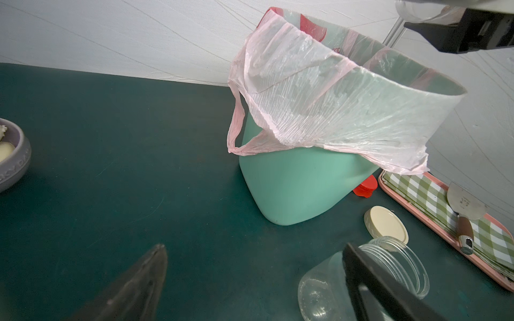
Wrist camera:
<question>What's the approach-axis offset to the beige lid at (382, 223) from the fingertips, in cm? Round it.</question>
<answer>21 centimetres</answer>
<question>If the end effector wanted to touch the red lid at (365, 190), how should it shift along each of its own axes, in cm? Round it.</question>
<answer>right: 26 centimetres, then down: 17 centimetres, then forward: 28 centimetres</answer>
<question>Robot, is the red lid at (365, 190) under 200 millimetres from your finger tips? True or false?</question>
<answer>false</answer>
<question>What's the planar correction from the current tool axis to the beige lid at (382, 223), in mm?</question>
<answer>right: 263 millimetres, then down: 194 millimetres</answer>
